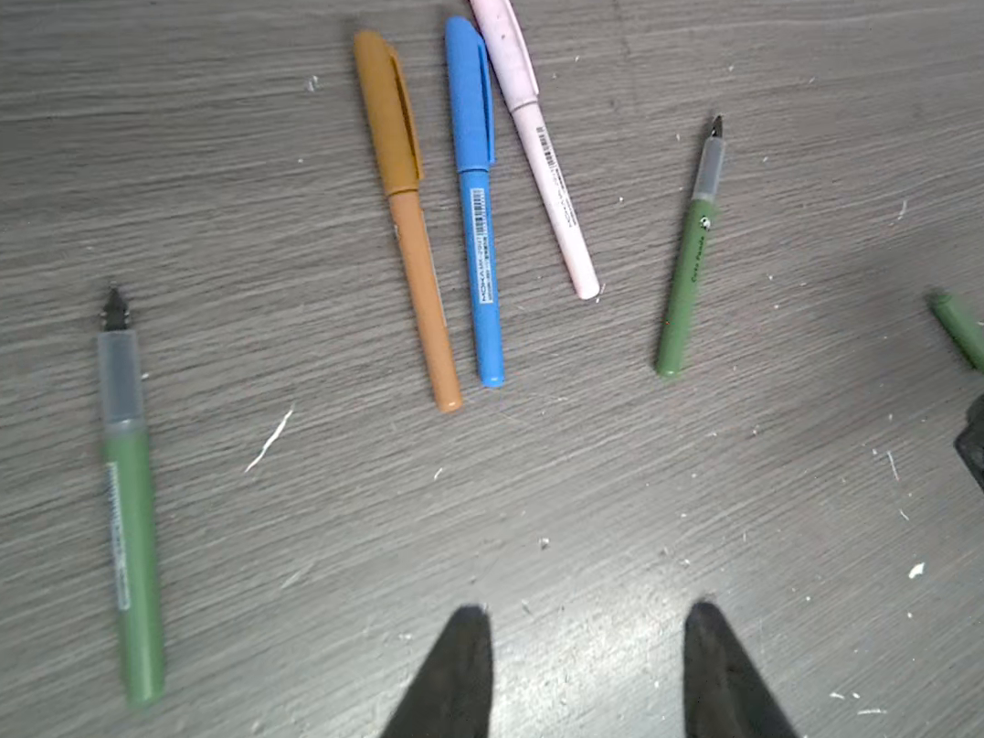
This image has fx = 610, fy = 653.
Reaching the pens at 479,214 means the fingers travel 3.8 cm to the left, 0.6 cm up and 16.8 cm forward.
